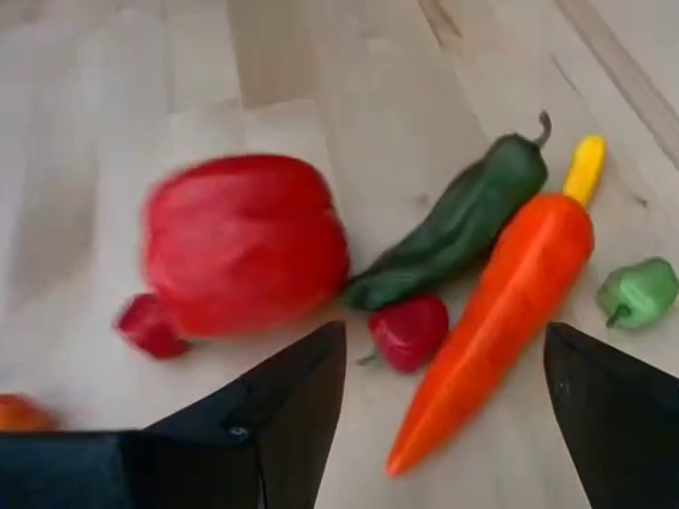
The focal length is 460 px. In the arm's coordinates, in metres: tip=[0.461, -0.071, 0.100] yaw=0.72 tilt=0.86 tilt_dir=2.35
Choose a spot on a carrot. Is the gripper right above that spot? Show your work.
Carrot: pixel (543, 246)
Spot straight below the gripper: (450, 408)
Offset right in the picture ≈ 0.043 m
Offset up in the picture ≈ 0.064 m
Picture right, in the arm's axes = (cos(yaw), sin(yaw)) = (cos(0.72), sin(0.72)) = (0.752, 0.659)
Picture up, in the arm's axes = (-sin(yaw), cos(yaw)) = (-0.659, 0.752)
Move = offset right * picture right + offset up * picture up = 0.043 * (0.752, 0.659) + 0.064 * (-0.659, 0.752) = (-0.010, 0.076) m
Goal = tip + move = (0.461, -0.071) + (-0.010, 0.076) = (0.451, 0.005) m
Length of the move = sqrt((-0.010)^2 + 0.076^2) = 0.077 m
Lined up (within 0.02 m)? 0.077 >= 0.02, so no
